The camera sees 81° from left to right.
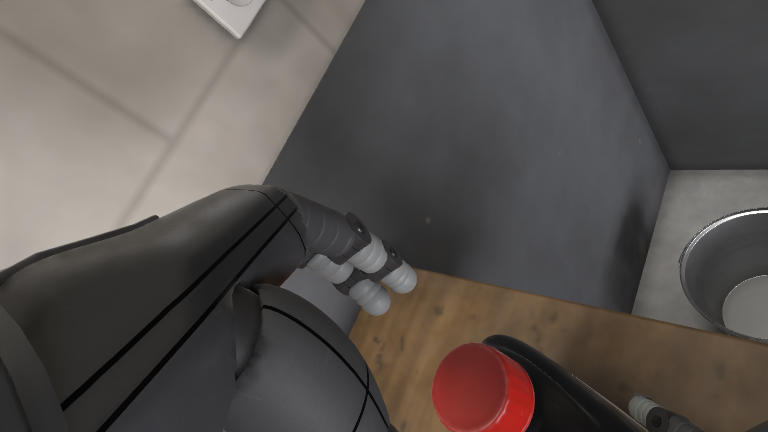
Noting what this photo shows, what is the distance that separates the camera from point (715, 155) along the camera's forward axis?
122.7 cm

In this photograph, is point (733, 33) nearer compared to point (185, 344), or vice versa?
point (185, 344)

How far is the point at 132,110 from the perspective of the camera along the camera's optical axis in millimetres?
410

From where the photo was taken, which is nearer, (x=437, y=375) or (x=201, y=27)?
(x=437, y=375)

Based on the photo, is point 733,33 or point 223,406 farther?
point 733,33

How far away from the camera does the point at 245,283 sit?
0.083 meters

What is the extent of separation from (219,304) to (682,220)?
147.5 centimetres

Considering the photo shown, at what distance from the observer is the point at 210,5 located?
17.20 inches

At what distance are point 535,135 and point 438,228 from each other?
0.311 meters

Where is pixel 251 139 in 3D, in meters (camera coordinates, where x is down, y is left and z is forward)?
(-0.082, 0.142, 0.487)

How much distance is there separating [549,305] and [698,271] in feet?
2.617

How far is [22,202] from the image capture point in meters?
0.363

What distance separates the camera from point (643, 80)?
43.29 inches

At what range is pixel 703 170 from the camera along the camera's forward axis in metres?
1.299

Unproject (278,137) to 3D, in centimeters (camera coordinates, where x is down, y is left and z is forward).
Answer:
(-8.8, 11.8, 50.8)

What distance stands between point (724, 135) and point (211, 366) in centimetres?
142.1

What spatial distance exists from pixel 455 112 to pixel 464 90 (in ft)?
0.136

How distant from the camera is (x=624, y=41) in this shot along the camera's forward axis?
3.355ft

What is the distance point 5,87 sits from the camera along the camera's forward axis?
35.2cm

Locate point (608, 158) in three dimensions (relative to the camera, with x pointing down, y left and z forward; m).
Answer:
(-0.136, -0.530, 1.072)

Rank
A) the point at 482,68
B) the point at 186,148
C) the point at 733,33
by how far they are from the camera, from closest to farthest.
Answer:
the point at 186,148
the point at 482,68
the point at 733,33

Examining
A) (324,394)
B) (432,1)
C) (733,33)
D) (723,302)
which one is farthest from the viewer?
(723,302)

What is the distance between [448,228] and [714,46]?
0.732 m
